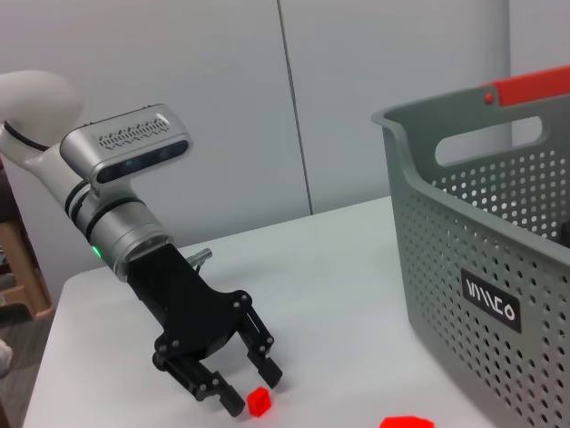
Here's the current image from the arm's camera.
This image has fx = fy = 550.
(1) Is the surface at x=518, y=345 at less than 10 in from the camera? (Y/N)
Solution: N
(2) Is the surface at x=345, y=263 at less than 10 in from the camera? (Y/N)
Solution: N
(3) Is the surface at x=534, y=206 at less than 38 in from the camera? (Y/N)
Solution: Y
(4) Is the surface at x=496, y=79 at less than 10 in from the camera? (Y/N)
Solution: N
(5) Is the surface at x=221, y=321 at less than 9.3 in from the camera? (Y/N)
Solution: N
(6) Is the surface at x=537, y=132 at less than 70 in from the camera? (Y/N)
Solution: Y
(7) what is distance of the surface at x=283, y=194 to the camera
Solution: 31.7 in
